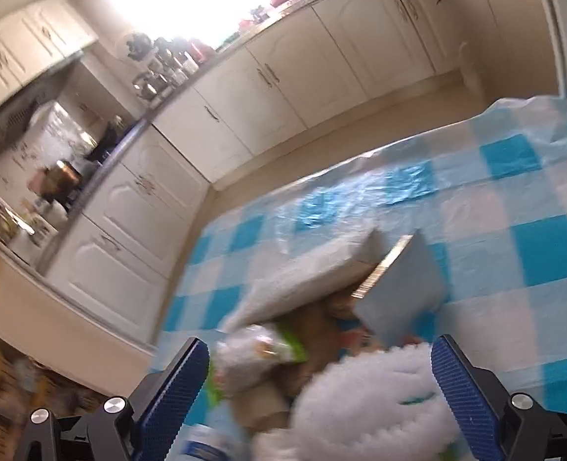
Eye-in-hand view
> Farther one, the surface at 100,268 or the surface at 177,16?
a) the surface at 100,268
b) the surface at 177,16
b)
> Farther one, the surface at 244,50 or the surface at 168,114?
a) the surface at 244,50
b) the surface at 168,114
b)
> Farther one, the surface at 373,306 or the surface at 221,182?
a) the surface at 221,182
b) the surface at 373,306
a)
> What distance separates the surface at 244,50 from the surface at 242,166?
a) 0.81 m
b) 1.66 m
a)
